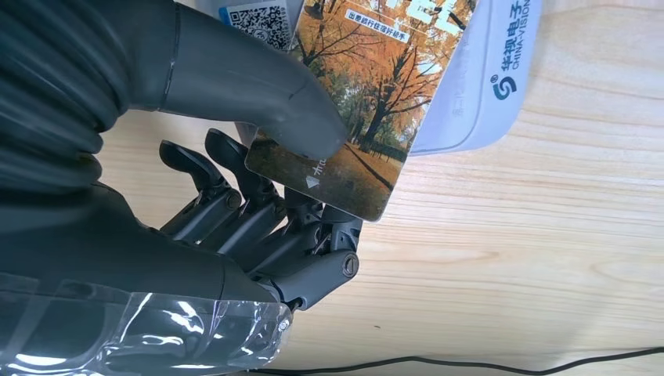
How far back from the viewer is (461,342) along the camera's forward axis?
1.018ft

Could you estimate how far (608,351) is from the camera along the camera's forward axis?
0.307m

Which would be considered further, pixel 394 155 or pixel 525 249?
pixel 525 249

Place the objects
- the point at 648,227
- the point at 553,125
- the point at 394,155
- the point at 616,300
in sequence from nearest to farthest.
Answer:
the point at 394,155 < the point at 553,125 < the point at 648,227 < the point at 616,300

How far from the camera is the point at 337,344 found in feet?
1.063

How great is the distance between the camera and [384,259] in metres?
0.238

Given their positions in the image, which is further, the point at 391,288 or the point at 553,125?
the point at 391,288

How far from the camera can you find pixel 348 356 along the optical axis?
13.35 inches

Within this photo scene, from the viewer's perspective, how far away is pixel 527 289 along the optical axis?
252 mm

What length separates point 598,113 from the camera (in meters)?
0.157

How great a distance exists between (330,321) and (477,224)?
0.158 metres

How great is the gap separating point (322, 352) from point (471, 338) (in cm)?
14.3

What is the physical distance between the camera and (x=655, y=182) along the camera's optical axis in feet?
0.598

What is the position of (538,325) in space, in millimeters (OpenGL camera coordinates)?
(177, -114, -285)

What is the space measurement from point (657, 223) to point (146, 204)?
1.067ft

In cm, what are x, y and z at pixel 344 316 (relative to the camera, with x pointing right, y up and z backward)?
(1.1, -10.7, -29.1)

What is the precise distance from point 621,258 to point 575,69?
0.155 metres
